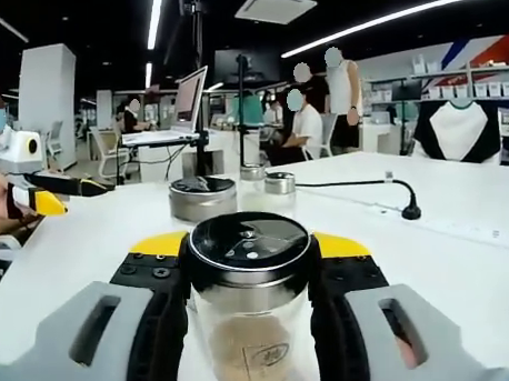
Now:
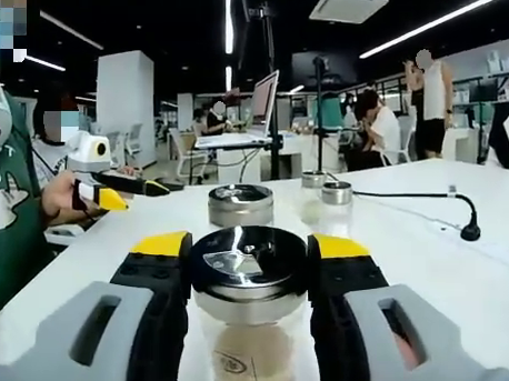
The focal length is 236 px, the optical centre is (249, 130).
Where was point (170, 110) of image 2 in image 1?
[89, 108]
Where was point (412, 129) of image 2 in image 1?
[333, 125]
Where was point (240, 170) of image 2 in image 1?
[166, 167]
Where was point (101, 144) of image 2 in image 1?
[33, 141]
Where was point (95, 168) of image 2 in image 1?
[27, 168]
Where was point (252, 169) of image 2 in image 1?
[177, 166]
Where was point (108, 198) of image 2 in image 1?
[45, 201]
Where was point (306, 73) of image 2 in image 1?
[228, 71]
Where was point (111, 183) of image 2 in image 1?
[45, 185]
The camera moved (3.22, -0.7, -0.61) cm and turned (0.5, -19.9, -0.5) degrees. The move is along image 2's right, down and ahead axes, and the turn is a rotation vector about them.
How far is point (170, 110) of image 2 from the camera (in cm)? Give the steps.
Same point in image 1: (89, 108)
Lens distortion: too large to triangulate
Depth ≈ 533.2 cm
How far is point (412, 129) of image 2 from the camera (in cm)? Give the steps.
Same point in image 1: (333, 125)
Lens distortion: too large to triangulate
Depth ≈ 187.7 cm
